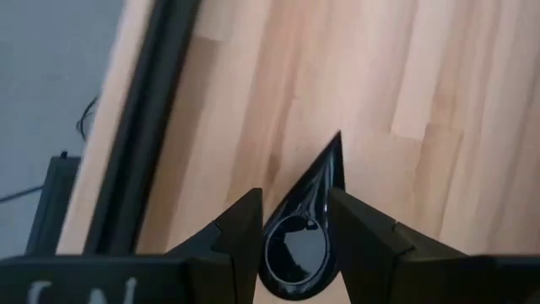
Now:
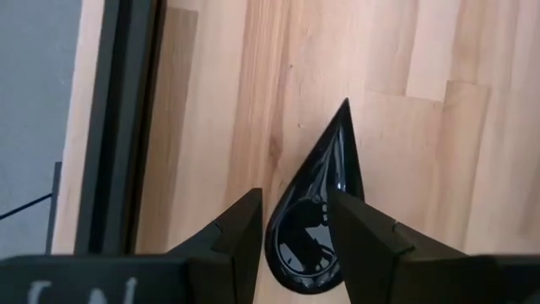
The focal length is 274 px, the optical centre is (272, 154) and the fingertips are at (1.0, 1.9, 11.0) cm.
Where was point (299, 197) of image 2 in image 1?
[291, 211]
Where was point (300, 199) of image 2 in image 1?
[291, 213]
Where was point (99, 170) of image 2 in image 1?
[119, 171]
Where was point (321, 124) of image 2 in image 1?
[315, 149]
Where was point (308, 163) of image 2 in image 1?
[301, 182]
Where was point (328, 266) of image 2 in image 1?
[311, 275]
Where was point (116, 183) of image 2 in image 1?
[131, 185]
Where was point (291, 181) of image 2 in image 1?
[285, 196]
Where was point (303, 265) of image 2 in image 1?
[289, 273]
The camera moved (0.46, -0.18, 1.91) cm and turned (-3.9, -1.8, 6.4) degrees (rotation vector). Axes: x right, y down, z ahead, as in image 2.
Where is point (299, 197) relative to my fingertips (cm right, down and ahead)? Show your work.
Match in image 1: (291, 211)
Lens distortion: small
Corrected for the turn = (291, 211) rotated by (3.9, 1.8, -6.4) degrees = (305, 189)
Parallax in y = 189 - 197 = -8 px, too small to triangulate
Depth ≈ 12.6 cm
Right of the camera = (x - centre x) · depth / focal length = (299 - 272) · 12.6 / 274 = 1.2 cm
Down from the camera = (y - centre y) · depth / focal length = (197 - 154) · 12.6 / 274 = 2.0 cm
From the fingertips = (right, down, depth) - fingertips = (1.2, 2.0, 12.6) - (1.0, 1.9, 11.0) = (0.2, 0.1, 1.6) cm
Between the fingers? no
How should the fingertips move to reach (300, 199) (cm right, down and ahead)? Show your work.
Match in image 1: (291, 213)
Lens distortion: small
Corrected for the turn = (291, 213) rotated by (3.9, 1.8, -6.4) degrees = (305, 191)
Parallax in y = 191 - 199 = -8 px, too small to triangulate
Depth ≈ 12.6 cm
Right of the camera = (x - centre x) · depth / focal length = (300 - 272) · 12.6 / 274 = 1.3 cm
Down from the camera = (y - centre y) · depth / focal length = (199 - 154) · 12.6 / 274 = 2.1 cm
From the fingertips = (right, down, depth) - fingertips = (1.3, 2.1, 12.6) - (1.0, 1.9, 11.0) = (0.3, 0.2, 1.6) cm
Between the fingers? maybe
